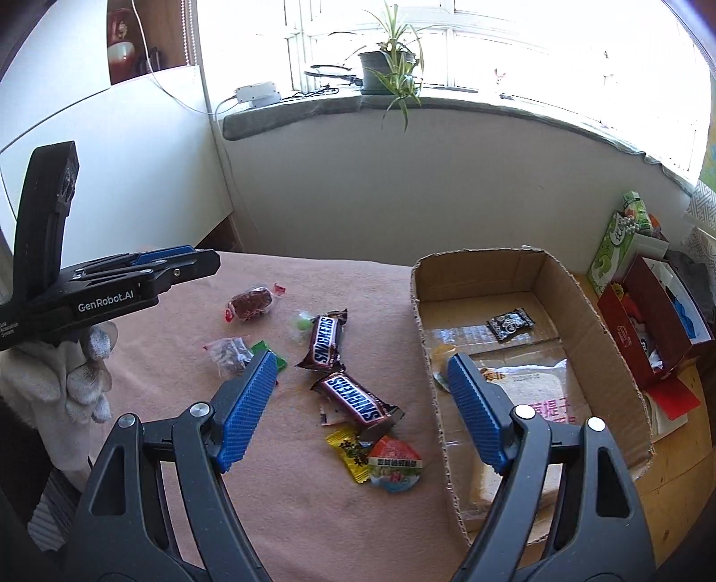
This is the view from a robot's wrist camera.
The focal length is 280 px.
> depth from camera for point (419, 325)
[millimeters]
206 millimeters.
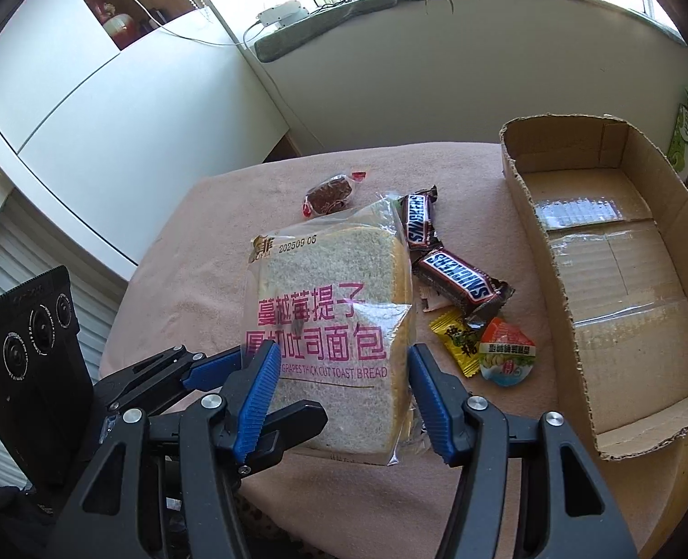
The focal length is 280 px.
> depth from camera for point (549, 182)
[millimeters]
206 millimeters.
